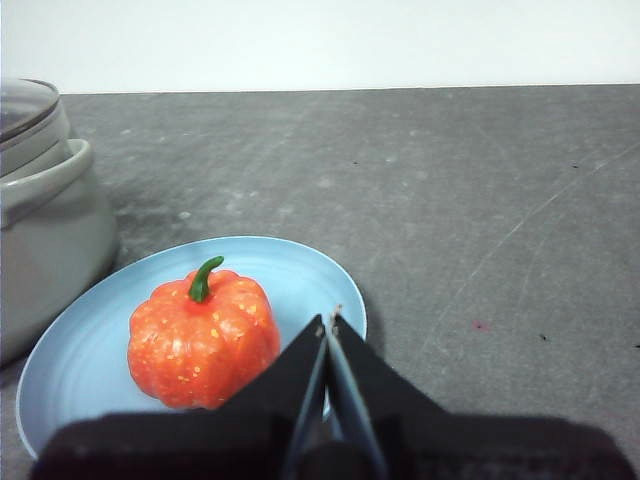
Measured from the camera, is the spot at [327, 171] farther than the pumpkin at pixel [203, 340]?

yes

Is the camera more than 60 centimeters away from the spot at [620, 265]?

no

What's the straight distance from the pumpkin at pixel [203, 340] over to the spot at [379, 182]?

about 29.2 centimeters

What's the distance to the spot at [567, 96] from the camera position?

about 62.7 centimeters

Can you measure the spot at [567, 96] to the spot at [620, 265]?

about 39.1 centimeters

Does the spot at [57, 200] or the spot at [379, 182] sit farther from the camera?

the spot at [379, 182]

